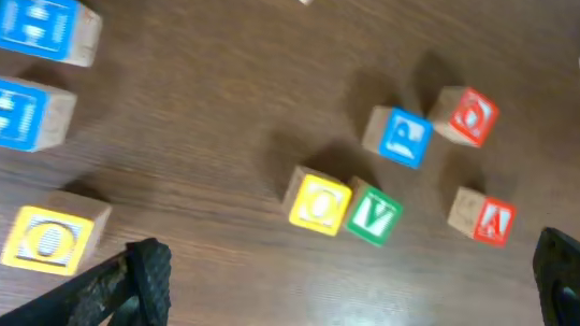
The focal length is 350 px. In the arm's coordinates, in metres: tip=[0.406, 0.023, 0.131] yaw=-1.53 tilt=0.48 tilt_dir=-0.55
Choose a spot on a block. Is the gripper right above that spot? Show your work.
Block: pixel (51, 28)
Where the gripper would land: (279, 171)
Error right in the image ≈ -0.110 m
Error up in the image ≈ 0.078 m
Image right, in the arm's axes = (cos(yaw), sin(yaw)) = (cos(-1.53), sin(-1.53)) = (0.041, -0.999)
Image up, in the arm's axes = (-sin(yaw), cos(yaw)) = (0.999, 0.041)
Move = error right · image right + error up · image up = -0.110 · (0.041, -0.999) + 0.078 · (0.999, 0.041) = (0.073, 0.113) m
Target = tip + move = (0.406, 0.023) + (0.073, 0.113) = (0.479, 0.136) m
Distance to move = √(0.073² + 0.113²) = 0.135 m
Lined up (within 0.02 m)? 0.135 ≥ 0.02, so no
